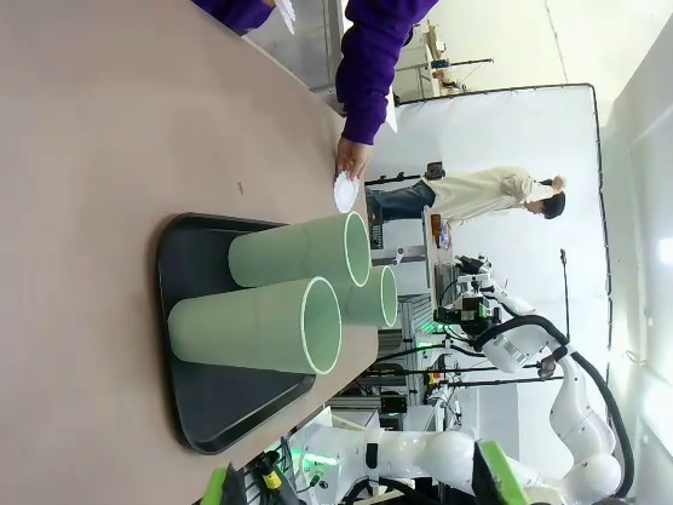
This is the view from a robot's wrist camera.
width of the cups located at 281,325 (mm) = 71
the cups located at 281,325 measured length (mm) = 171
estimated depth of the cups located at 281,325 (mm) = 353
